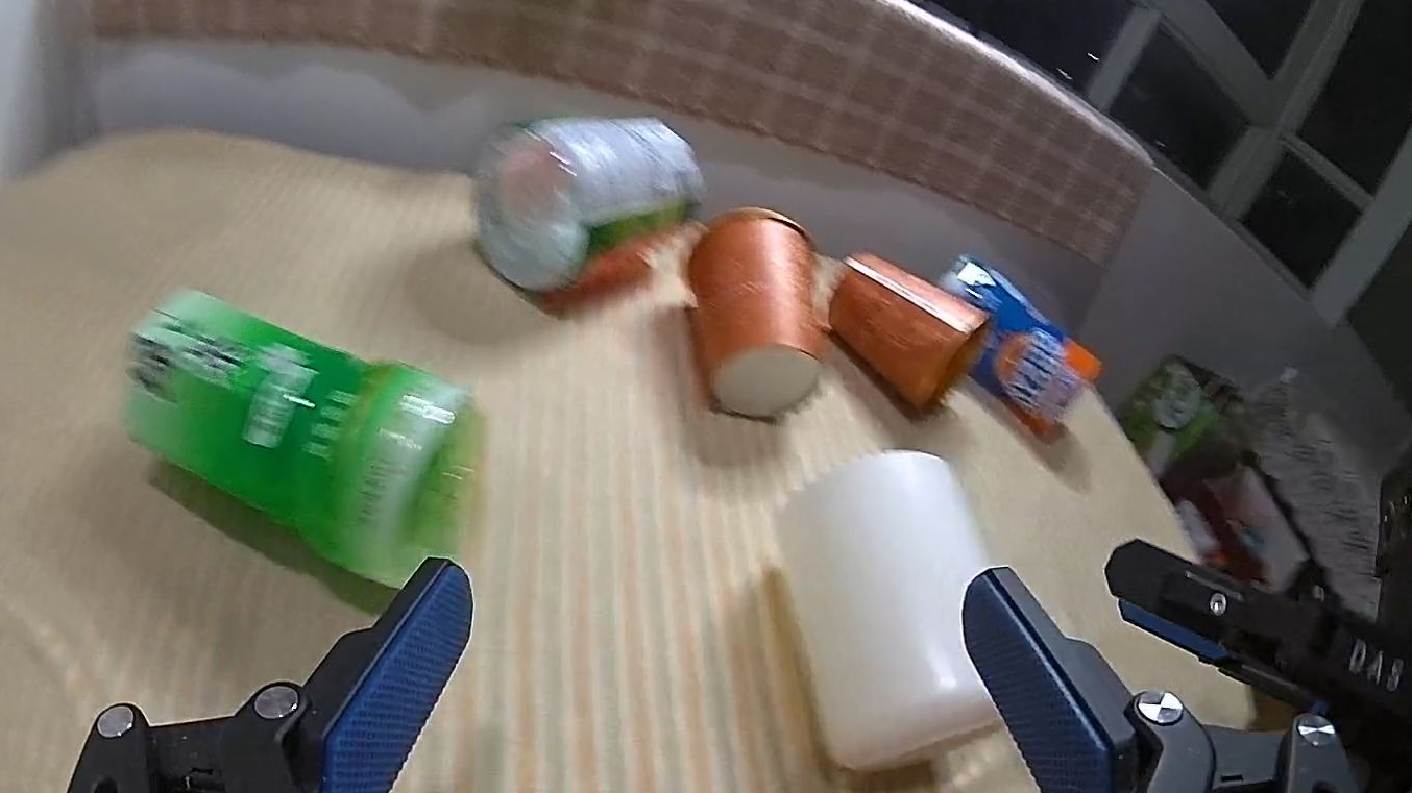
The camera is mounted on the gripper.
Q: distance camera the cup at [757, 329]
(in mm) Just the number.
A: 276
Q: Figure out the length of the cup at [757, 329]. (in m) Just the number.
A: 0.11
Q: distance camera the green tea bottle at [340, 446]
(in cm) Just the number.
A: 15
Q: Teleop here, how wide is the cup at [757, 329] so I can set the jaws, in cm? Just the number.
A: 6
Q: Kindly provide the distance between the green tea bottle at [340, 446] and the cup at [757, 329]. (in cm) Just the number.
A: 18
